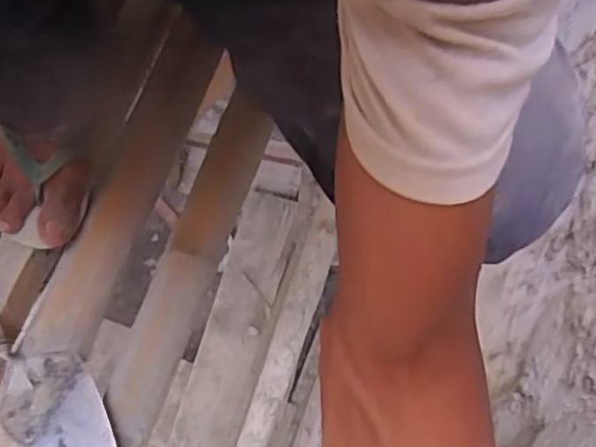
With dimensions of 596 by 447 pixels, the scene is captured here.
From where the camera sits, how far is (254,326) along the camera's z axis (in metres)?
2.18

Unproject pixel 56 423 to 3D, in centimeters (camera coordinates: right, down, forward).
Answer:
(-21.1, 17.4, 52.7)

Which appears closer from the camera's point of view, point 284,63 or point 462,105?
point 462,105

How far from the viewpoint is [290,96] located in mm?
378

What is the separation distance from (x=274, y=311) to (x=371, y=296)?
190.3cm

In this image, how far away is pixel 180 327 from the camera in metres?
0.60

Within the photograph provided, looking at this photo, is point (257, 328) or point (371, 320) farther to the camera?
point (257, 328)

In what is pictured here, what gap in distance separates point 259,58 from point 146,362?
31.9 centimetres

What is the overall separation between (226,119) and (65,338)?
27.1 centimetres

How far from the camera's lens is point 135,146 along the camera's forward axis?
0.64 metres

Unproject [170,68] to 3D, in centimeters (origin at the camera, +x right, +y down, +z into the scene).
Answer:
(-13.4, -16.2, 66.5)

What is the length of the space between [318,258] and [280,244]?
3.912 feet

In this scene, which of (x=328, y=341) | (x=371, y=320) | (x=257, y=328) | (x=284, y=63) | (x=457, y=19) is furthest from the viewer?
(x=257, y=328)

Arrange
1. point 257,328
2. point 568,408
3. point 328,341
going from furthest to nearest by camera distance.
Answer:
point 257,328 > point 568,408 > point 328,341

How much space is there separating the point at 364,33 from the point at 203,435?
1930 mm

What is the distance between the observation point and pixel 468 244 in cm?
25.9

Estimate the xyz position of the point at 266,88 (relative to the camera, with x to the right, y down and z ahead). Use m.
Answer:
(-0.021, -0.084, 0.402)

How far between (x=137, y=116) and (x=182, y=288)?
18.3cm

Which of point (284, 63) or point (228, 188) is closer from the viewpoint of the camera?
point (284, 63)

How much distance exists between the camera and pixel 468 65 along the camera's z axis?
0.22m

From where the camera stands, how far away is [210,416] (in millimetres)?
2040

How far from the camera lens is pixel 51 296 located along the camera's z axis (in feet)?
1.88

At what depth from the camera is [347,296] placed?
286 mm
